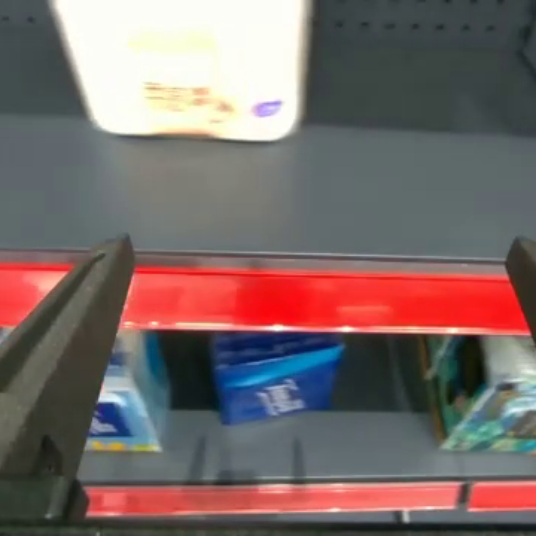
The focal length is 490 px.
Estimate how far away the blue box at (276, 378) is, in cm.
60.5
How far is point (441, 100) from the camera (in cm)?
42.0
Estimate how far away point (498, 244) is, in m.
0.309
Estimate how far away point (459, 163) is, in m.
0.362
